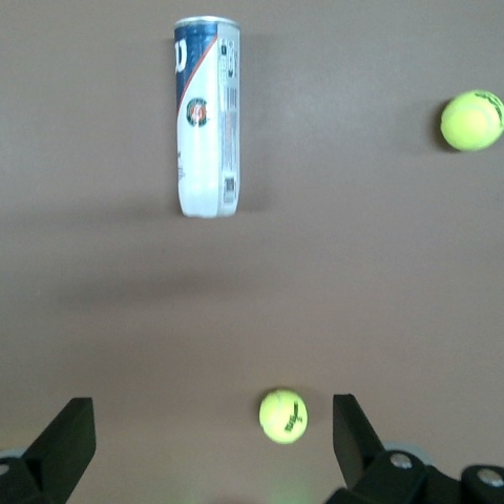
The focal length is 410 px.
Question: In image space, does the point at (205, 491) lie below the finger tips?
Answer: Yes

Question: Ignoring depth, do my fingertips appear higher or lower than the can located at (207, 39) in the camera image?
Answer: Lower

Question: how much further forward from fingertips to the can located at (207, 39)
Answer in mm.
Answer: 292 millimeters

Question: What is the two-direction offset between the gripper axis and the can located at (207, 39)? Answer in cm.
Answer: Left 2.2 centimeters, up 25.3 centimeters

